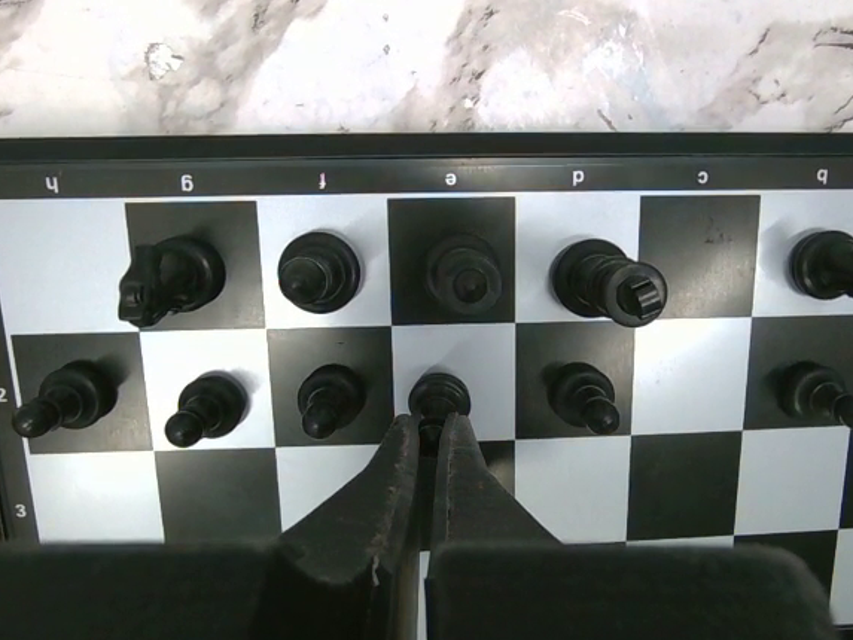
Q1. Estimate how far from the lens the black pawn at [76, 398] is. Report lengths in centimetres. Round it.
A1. Approx. 16 centimetres

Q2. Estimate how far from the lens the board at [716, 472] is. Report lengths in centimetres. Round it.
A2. Approx. 18 centimetres

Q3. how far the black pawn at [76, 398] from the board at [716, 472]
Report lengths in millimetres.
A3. Approx. 168 millimetres

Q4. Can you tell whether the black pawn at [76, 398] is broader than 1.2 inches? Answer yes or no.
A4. No

